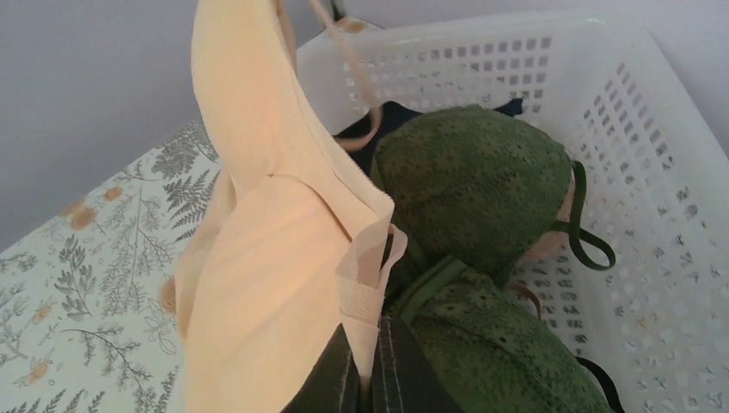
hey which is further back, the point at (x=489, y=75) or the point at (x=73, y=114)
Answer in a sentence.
Looking at the point at (x=489, y=75) and the point at (x=73, y=114), the one further back is the point at (x=73, y=114).

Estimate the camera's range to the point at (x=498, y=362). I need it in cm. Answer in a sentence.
The point at (x=498, y=362) sits 16.2 cm from the camera.

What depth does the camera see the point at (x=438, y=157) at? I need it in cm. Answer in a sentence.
The photo places the point at (x=438, y=157) at a depth of 21.8 cm.

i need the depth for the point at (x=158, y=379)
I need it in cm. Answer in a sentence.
The scene depth at the point at (x=158, y=379) is 28.6 cm.

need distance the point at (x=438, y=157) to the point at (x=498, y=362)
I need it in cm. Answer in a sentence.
Measured in 3D, the distance from the point at (x=438, y=157) to the point at (x=498, y=362) is 11.4 cm.

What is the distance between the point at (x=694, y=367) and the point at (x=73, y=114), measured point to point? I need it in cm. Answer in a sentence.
Taking depth into account, the point at (x=694, y=367) and the point at (x=73, y=114) are 57.6 cm apart.

